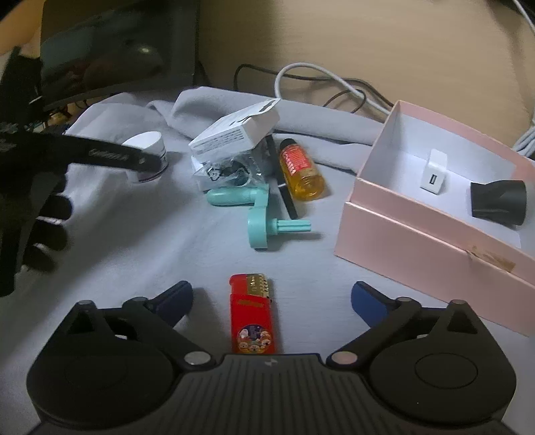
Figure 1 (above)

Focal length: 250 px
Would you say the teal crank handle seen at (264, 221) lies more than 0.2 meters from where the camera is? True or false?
False.
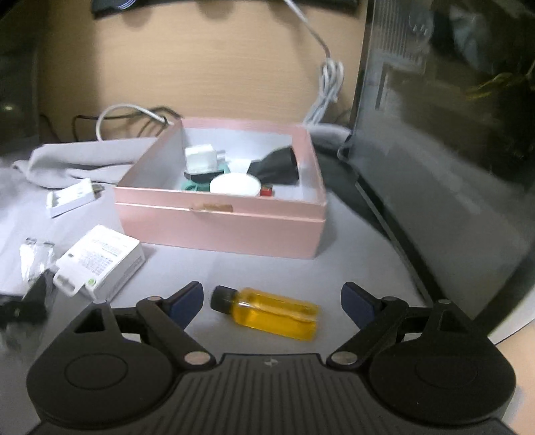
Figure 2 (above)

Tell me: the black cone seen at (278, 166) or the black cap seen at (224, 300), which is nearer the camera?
The black cap.
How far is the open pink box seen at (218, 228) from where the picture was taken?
~0.217 meters.
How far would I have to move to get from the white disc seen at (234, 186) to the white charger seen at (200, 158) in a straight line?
~0.106 meters.
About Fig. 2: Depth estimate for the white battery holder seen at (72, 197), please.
~0.258 meters.
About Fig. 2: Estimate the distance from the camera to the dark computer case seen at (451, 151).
~0.168 meters.
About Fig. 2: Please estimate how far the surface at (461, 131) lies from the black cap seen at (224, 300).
~0.238 meters.
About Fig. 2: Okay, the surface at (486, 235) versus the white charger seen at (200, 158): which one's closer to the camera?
The surface at (486, 235).
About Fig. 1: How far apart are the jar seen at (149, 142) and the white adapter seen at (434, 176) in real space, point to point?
~0.297 meters.
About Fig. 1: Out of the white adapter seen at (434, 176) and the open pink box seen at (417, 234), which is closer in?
The open pink box.
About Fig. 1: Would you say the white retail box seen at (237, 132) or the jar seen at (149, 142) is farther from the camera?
The jar.
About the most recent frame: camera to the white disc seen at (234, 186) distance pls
~0.261 meters.
